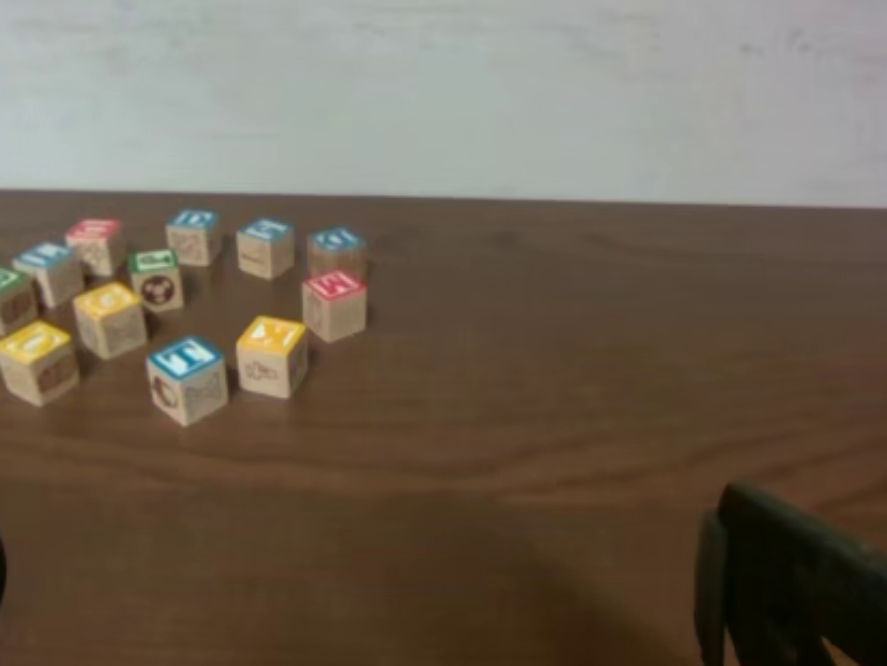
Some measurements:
**Tell me the distance between the camera and the cube near <190, 392>. Measure in inches. Number only.**
14

**how much do we shift the wrist sideways to center the fingers on the cube near <190, 392>
Measure in inches.**
left: 3

